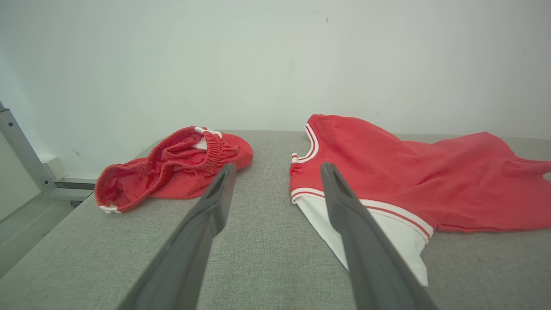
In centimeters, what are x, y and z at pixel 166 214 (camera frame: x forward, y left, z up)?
(26.5, 13.8, -6.3)

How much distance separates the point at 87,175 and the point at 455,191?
43.47 inches

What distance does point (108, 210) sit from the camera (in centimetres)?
25.3

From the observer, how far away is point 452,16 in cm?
51.3

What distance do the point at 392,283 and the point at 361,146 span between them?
1.059 feet

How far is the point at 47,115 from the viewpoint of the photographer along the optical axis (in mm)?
683

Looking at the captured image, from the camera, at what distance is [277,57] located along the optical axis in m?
0.578

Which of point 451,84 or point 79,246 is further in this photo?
point 451,84

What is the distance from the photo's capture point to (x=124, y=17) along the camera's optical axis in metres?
0.543

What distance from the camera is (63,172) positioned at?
2.571 feet

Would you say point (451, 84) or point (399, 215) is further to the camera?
point (451, 84)

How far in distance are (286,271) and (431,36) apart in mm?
687

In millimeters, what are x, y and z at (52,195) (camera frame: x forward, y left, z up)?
(730, 814, -113)

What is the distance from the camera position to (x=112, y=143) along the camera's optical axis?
726 mm

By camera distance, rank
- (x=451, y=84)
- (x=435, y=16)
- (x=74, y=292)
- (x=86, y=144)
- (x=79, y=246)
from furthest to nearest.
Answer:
(x=86, y=144) > (x=451, y=84) > (x=435, y=16) > (x=79, y=246) > (x=74, y=292)

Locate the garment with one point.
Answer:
[409, 172]

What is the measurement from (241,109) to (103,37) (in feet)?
1.411

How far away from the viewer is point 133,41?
1.872 ft
